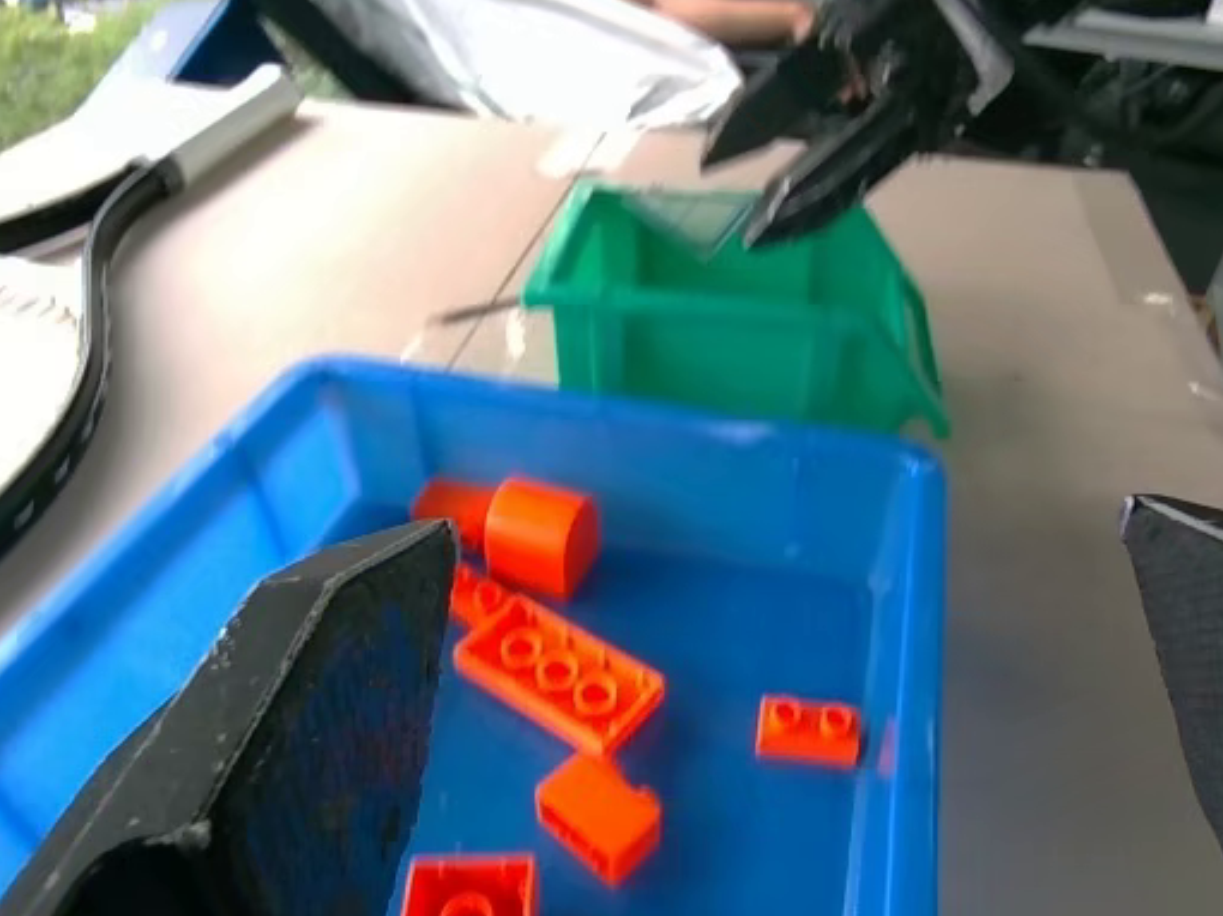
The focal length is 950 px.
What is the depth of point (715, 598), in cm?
32.0
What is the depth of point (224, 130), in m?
0.62
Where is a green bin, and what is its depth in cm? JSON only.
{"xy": [799, 329], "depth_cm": 34.2}
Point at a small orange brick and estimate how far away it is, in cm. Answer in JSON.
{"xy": [799, 730], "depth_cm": 26.7}
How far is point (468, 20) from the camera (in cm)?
103.1
